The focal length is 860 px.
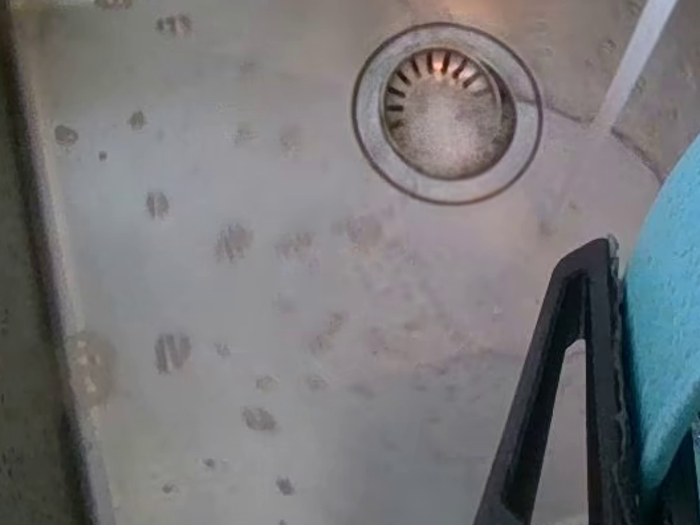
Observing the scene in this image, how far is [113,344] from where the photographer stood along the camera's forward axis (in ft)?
1.629

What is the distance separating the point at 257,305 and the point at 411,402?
0.334 feet

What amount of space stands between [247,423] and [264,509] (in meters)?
0.048

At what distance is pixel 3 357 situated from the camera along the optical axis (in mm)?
422

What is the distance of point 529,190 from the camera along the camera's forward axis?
0.519 meters

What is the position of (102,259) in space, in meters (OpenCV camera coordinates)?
(-0.130, -0.001, 0.506)

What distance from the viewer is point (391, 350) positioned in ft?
1.641

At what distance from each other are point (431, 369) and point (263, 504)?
0.118 m

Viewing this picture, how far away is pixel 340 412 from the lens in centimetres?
49.3

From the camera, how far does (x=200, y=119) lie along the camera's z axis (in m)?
0.522

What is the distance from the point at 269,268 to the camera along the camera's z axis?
50.7 centimetres

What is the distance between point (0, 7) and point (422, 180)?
0.239 meters

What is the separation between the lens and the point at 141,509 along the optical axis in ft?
1.574

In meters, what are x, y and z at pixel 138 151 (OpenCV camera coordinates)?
(-0.113, -0.061, 0.518)

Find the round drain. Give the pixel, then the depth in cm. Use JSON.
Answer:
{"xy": [446, 110], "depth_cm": 52.7}
